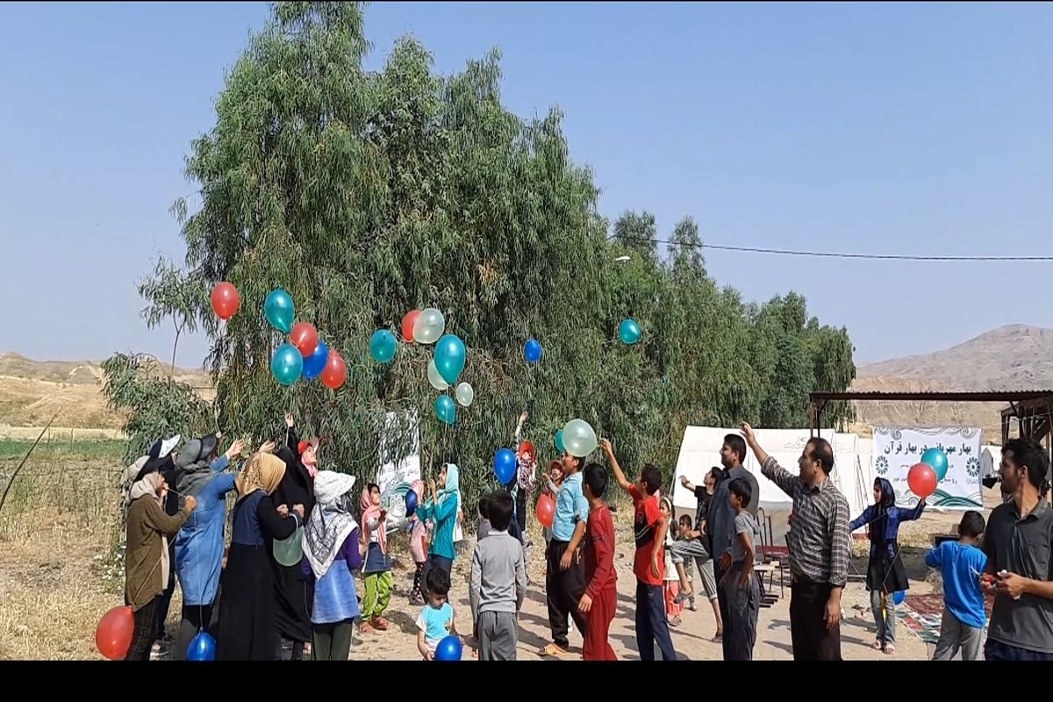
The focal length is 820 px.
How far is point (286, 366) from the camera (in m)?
6.195
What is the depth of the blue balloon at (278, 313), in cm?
671.9
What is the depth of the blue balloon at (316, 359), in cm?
691.4
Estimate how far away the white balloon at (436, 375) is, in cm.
821.1
